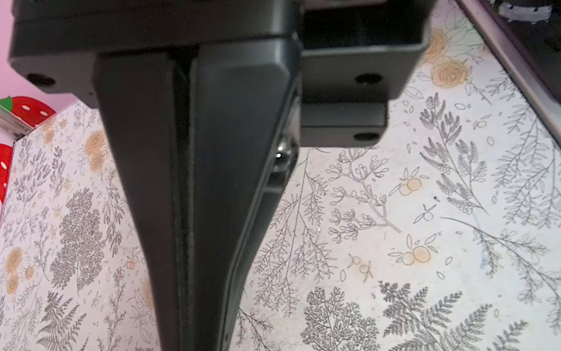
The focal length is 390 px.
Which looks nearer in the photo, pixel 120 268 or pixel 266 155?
pixel 266 155

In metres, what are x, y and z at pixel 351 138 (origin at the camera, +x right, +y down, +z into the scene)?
(0.021, -0.011, 0.134)

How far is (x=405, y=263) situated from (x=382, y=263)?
0.055 ft

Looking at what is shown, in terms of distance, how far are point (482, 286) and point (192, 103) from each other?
0.988 feet

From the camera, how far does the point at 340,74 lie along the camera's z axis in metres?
0.111

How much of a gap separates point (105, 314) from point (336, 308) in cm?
26.9

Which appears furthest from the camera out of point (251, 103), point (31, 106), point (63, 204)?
point (31, 106)

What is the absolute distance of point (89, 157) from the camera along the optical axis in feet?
1.849

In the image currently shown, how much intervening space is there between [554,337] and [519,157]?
12.3 centimetres

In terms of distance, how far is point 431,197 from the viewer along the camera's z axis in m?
0.361

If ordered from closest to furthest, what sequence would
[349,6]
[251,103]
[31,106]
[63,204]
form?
[251,103] < [349,6] < [63,204] < [31,106]

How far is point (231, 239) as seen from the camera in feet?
0.280

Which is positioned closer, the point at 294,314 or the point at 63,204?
the point at 294,314

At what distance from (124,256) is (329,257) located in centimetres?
25.0

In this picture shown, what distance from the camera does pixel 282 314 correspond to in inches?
14.06

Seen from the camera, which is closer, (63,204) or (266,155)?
(266,155)

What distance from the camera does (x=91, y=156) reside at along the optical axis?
1.842 feet

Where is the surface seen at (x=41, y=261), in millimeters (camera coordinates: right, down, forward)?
(-354, 120, 505)

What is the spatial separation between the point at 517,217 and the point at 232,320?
0.970ft

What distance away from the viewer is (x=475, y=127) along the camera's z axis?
376 millimetres

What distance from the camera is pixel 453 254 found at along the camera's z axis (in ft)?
1.107

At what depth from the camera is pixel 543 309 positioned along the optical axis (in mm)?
306

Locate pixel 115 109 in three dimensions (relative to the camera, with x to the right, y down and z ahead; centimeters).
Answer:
(-3.8, -1.4, 8.2)
